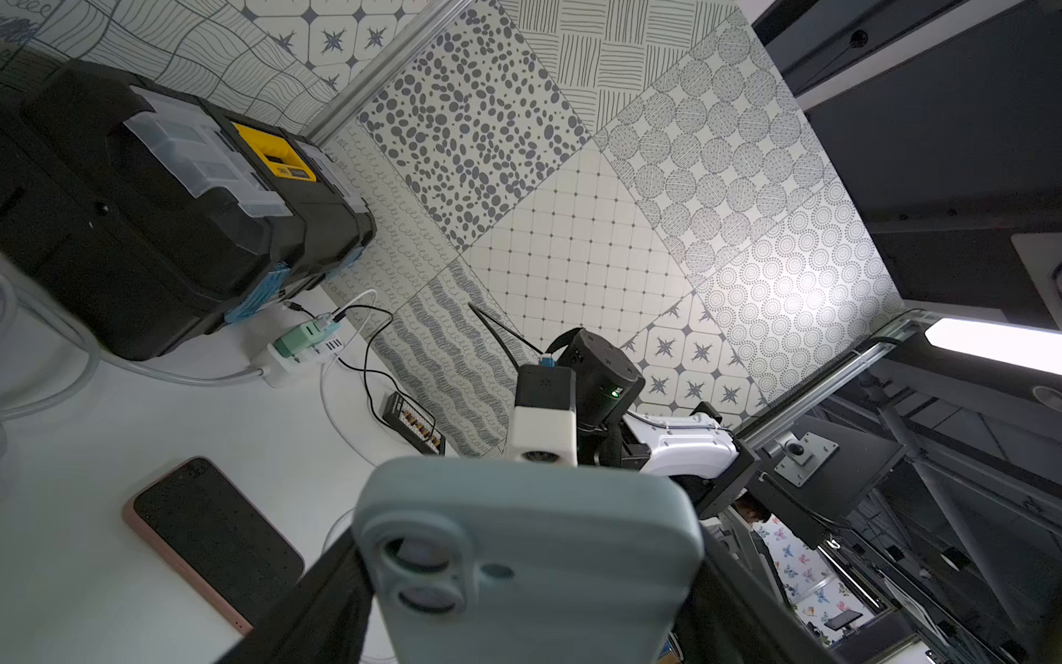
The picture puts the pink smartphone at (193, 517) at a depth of 11.9 inches.
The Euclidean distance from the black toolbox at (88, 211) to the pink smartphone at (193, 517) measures 9.6 inches.
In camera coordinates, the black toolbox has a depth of 11.6 inches.
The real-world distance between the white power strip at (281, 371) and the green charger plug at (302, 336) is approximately 1.8 inches.
